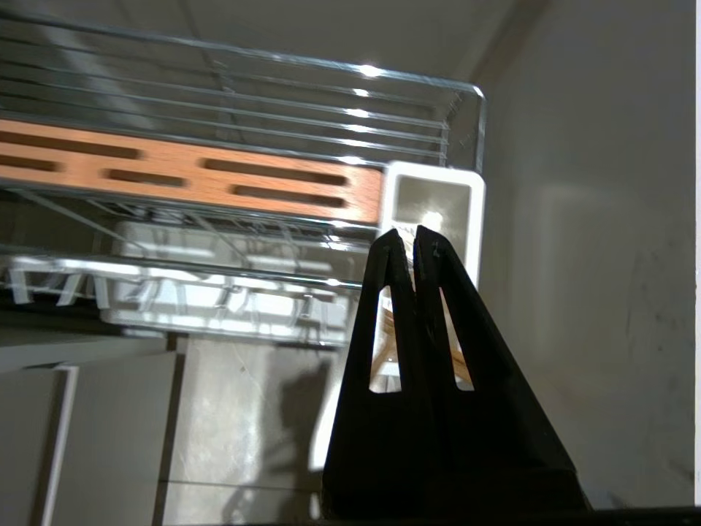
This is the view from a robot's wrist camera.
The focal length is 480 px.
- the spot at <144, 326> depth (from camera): 78.1 centimeters
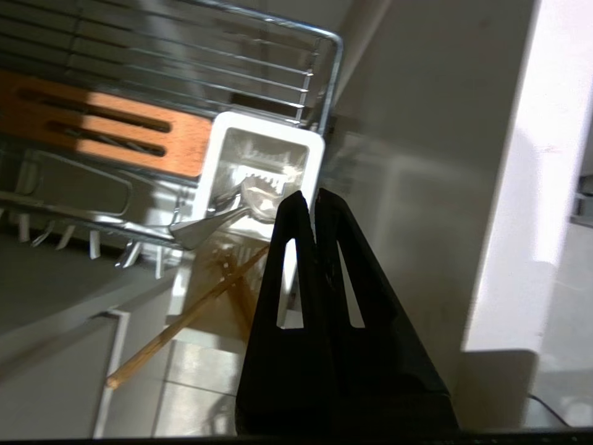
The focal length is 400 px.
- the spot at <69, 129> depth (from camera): 30.4 centimeters
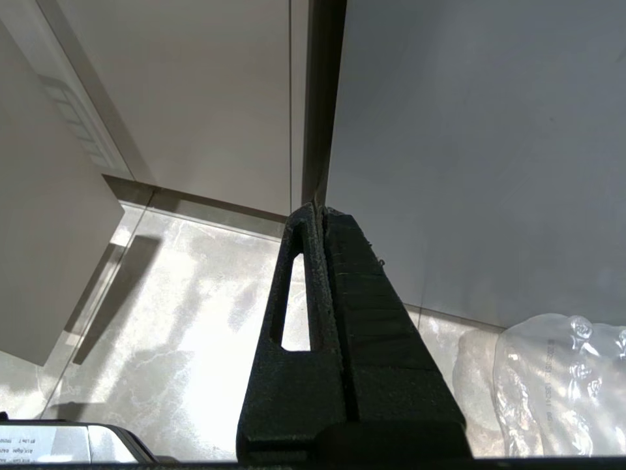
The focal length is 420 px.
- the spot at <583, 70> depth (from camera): 32.4 centimeters
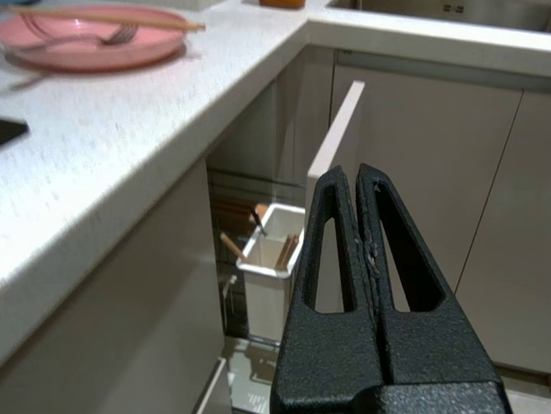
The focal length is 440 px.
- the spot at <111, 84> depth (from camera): 42.8 centimeters
